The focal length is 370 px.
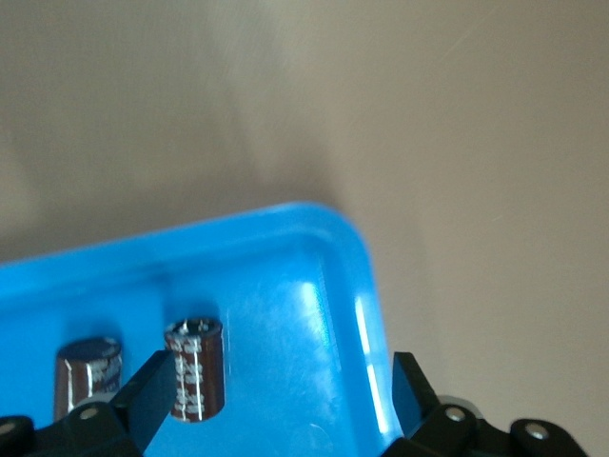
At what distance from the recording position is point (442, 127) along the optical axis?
0.693 feet

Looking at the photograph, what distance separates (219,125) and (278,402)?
0.534 ft

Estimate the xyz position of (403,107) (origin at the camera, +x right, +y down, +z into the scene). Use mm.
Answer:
(54, -71, 207)

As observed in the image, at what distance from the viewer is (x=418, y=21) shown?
0.20 metres

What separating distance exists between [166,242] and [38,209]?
0.08 metres

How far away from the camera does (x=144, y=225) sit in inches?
7.80

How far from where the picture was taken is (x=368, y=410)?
20.4 cm

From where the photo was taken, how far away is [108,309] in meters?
0.20

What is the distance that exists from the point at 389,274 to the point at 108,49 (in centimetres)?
19.3

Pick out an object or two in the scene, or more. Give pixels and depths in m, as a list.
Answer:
- electrolytic capacitor (194, 369): 0.178 m

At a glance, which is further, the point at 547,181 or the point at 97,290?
the point at 547,181

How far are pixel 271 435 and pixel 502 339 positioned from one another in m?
0.16

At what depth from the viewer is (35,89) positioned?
0.602ft

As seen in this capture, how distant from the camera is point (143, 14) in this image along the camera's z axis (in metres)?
0.18

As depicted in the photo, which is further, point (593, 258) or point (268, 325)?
point (593, 258)

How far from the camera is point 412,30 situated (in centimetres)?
20.2

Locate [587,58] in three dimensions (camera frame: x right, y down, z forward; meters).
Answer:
(0.165, -0.103, 0.216)

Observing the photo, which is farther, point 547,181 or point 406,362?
point 547,181
